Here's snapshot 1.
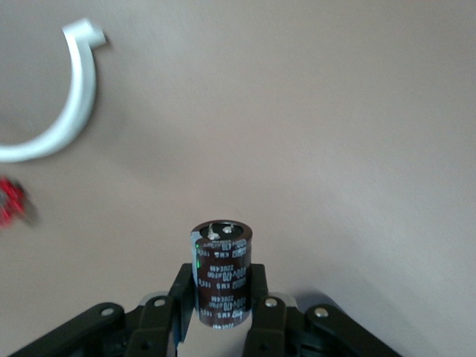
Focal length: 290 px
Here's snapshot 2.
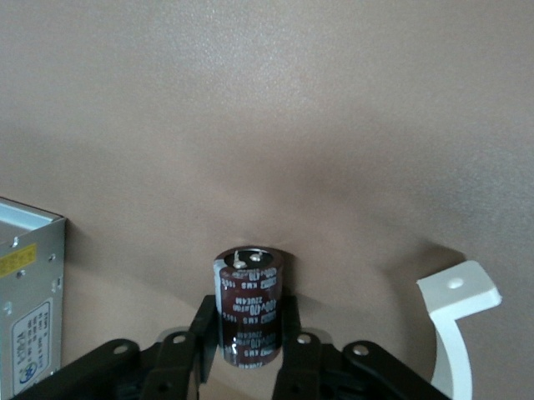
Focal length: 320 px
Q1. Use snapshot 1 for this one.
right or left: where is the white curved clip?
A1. left

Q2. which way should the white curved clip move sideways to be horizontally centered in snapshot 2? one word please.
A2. left

